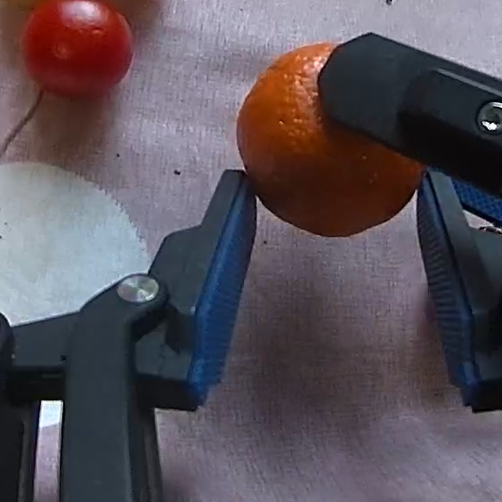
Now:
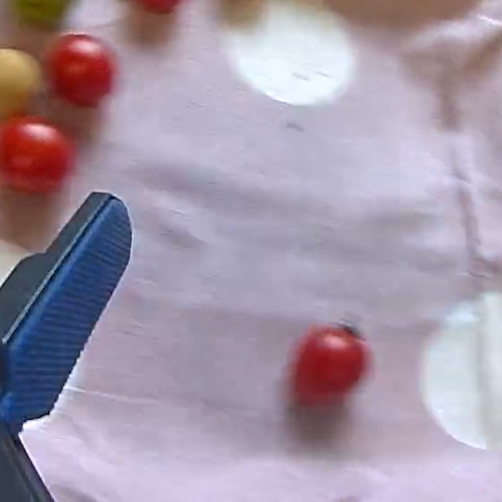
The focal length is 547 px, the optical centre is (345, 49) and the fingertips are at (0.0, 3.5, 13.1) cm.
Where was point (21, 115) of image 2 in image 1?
out of view
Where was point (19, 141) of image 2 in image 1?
[60, 28]
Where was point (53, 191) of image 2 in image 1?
[106, 94]
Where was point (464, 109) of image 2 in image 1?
out of view
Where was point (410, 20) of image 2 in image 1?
out of view
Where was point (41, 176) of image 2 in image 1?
[90, 75]
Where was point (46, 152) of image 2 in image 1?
[97, 42]
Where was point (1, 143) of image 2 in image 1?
[35, 36]
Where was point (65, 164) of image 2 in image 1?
[120, 57]
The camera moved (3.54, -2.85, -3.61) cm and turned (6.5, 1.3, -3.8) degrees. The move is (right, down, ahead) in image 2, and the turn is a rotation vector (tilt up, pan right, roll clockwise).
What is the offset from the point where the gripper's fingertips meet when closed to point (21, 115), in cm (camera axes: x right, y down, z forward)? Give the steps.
Match in image 1: out of view, so can't triangulate
Depth by eye ≈ 17.8 cm
Right of the camera ≈ -12.1 cm
Down from the camera ≈ 2.4 cm
Offset = (right, down, depth) - fingertips = (-12.1, 2.4, 17.8) - (0.0, 3.5, 13.1) = (-12.1, -1.1, 4.7) cm
Between the fingers? no
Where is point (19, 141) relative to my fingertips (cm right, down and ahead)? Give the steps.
Match in image 1: (60, 28)
Lens distortion: too large to triangulate
Depth by eye ≈ 16.0 cm
Right of the camera ≈ -11.1 cm
Down from the camera ≈ 3.1 cm
Offset = (right, down, depth) - fingertips = (-11.1, 3.1, 16.0) - (0.0, 3.5, 13.1) = (-11.1, -0.4, 2.9) cm
Between the fingers? no
